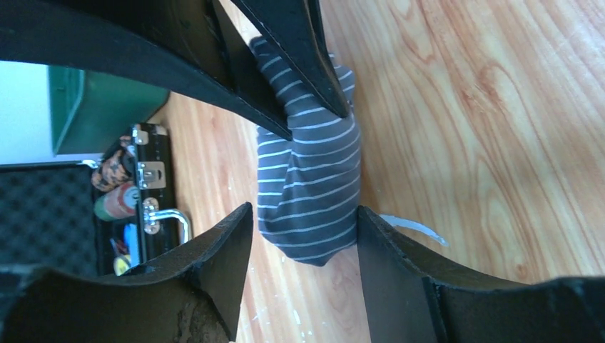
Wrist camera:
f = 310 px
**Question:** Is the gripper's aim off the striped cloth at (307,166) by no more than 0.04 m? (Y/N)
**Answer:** Y.

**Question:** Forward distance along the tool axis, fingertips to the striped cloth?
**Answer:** About 0.007 m.

